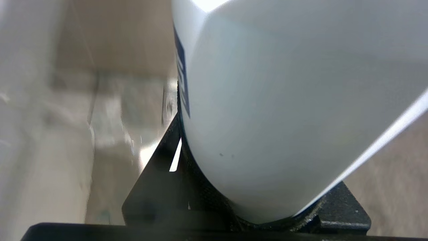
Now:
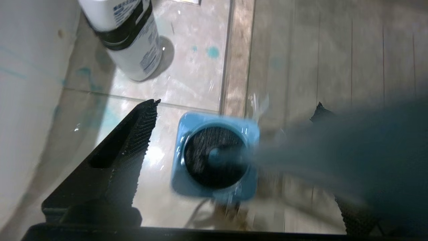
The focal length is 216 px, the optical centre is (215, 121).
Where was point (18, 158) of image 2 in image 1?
out of view
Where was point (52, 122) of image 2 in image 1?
out of view
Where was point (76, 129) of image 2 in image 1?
out of view
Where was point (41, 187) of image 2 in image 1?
out of view
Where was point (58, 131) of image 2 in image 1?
out of view
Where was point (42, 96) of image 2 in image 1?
out of view
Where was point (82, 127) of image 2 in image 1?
out of view
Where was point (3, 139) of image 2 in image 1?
out of view
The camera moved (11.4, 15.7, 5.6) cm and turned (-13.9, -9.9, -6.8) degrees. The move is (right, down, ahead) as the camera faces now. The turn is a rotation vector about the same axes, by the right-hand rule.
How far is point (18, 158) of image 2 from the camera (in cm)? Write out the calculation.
Same point in image 1: out of view, so can't triangulate
Depth by eye ~ 35.2 cm
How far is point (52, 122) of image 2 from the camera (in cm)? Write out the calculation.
Same point in image 1: out of view, so can't triangulate
Depth by eye ~ 40.8 cm
